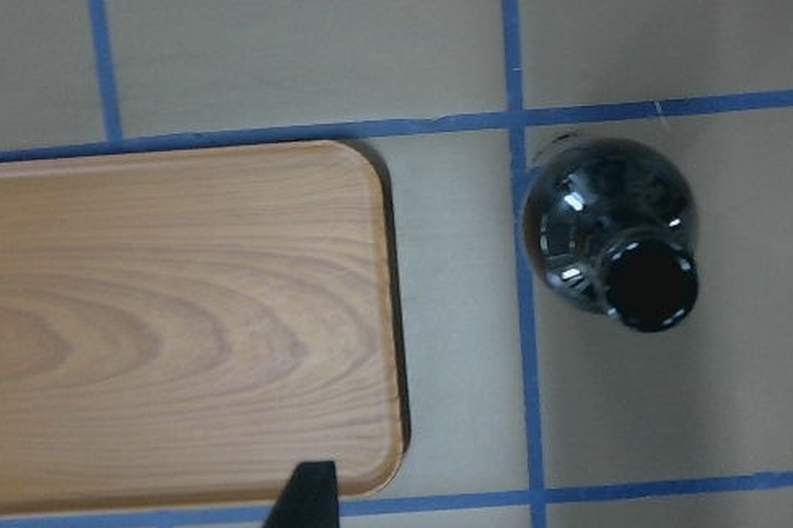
I need the offset from my fingertips to the bottle along my own left/right, up/down and forward/back axes. Use centimeters. Format: JSON Count right and up and forward as positive.
Answer: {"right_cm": 2.4, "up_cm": 4.8, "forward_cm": 13.4}
